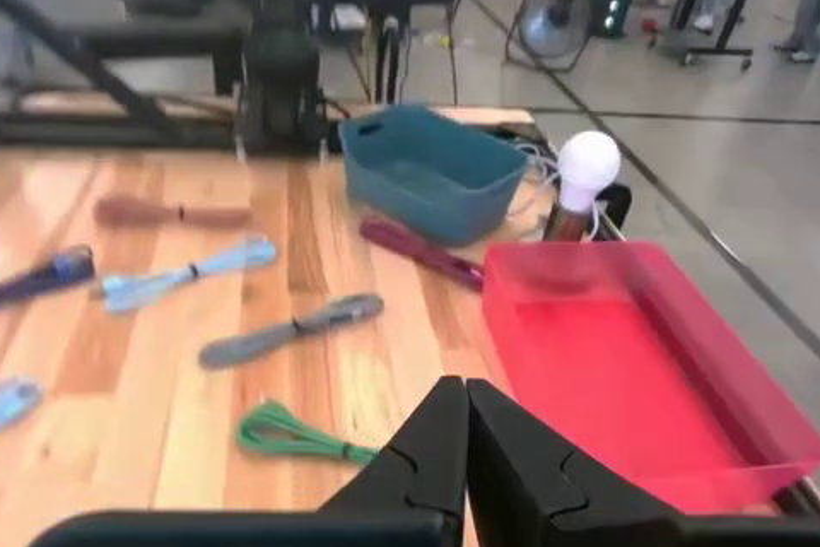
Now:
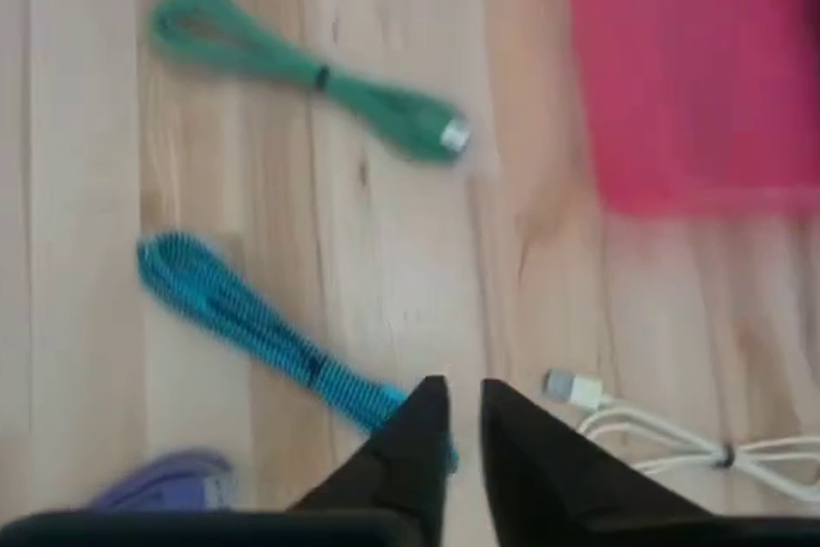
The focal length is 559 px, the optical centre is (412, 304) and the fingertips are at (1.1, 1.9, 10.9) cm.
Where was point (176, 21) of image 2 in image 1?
[254, 430]
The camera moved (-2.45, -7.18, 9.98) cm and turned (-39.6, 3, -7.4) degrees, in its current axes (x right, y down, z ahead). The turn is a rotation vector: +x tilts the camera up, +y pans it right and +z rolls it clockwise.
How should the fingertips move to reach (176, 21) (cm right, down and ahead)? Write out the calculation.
In image 1: (254, 430)
Lens distortion: small, but the point shifts too little to triangulate reliably
Depth by eye ≈ 25.3 cm
Right of the camera ≈ -10.8 cm
Down from the camera ≈ -13.0 cm
From the fingertips = (right, down, depth) - fingertips = (-10.8, -13.0, 25.3) - (1.1, 1.9, 10.9) = (-11.9, -14.9, 14.4) cm
Between the fingers? no
